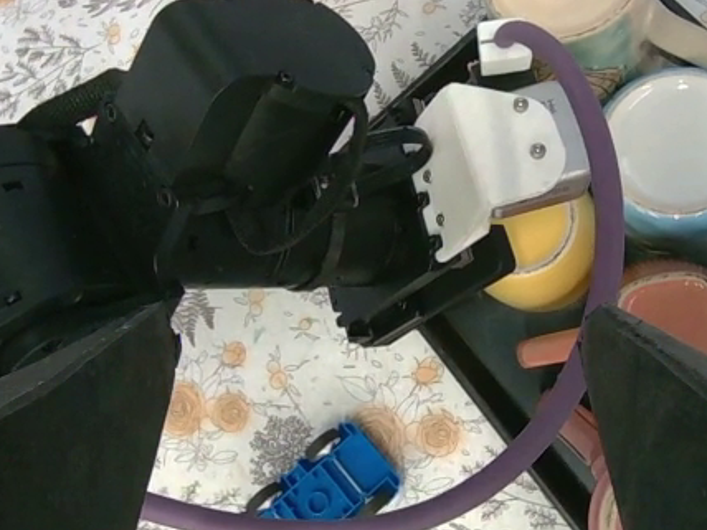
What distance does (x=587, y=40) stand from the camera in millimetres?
310

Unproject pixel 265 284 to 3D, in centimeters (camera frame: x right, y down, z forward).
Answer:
(-3.5, 0.8, 28.5)

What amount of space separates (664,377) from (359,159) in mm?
165

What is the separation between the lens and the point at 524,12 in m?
0.316

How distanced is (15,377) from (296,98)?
12.9 cm

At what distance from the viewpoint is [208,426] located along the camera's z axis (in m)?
0.507

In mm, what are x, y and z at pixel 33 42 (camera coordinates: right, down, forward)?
(-272, -190, 607)

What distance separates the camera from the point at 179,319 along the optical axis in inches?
20.66

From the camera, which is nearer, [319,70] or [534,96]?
[319,70]

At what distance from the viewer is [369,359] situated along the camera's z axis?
1.545 feet

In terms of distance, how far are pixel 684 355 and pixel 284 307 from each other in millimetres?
401

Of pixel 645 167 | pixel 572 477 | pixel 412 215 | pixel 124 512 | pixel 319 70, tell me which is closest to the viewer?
pixel 124 512

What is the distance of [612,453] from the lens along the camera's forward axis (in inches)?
5.11

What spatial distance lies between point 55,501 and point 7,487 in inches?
0.52

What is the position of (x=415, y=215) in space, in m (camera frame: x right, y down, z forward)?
(0.026, -0.021, 0.301)

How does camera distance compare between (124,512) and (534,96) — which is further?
(534,96)

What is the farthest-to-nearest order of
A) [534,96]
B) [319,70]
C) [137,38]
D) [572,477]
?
[137,38]
[572,477]
[534,96]
[319,70]

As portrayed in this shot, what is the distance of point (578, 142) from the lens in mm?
255

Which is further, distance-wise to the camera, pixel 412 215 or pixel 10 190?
pixel 412 215

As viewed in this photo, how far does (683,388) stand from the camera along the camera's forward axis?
0.321ft

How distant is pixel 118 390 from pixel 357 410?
0.361 meters

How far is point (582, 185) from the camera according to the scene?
0.865 feet

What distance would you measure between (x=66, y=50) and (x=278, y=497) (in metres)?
0.402
